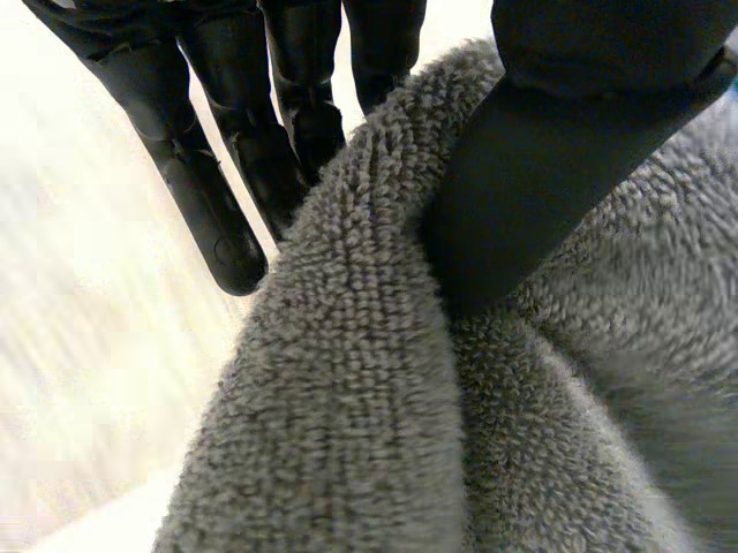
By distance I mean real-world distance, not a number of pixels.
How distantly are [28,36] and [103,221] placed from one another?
218 millimetres

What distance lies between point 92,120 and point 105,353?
283 millimetres

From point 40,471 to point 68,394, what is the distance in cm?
9.2

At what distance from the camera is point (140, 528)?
48.4cm

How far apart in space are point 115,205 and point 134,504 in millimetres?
362

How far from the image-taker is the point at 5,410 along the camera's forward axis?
509 mm

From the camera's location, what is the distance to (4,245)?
1.656 ft

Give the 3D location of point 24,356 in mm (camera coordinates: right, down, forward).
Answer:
(-397, 88, 516)

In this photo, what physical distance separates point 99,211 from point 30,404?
0.784 ft

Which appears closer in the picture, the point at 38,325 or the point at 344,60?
the point at 38,325

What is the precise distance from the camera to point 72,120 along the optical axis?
0.532 metres

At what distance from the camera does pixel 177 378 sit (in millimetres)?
591

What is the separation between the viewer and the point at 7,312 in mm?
508

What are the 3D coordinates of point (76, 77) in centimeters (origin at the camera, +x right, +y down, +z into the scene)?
(-34.8, -24.1, 53.2)

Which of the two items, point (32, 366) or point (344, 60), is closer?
point (32, 366)

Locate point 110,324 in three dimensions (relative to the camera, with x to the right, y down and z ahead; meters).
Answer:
(-0.321, 0.054, 0.555)

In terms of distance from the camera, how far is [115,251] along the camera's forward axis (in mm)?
556

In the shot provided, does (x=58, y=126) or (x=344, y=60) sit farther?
(x=344, y=60)

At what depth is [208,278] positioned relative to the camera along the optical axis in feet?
1.987

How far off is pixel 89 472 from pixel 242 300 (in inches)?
10.95

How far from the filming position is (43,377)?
0.524m
